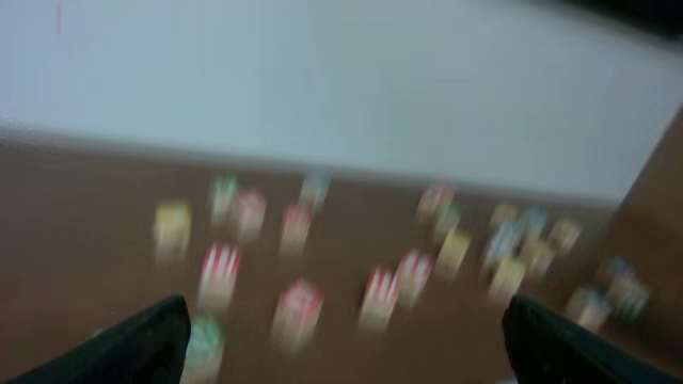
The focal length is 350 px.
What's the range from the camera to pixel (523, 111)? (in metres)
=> About 0.706 m from the camera.
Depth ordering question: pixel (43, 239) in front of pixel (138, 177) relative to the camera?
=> Yes
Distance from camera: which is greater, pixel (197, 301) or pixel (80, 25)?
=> I think pixel (80, 25).
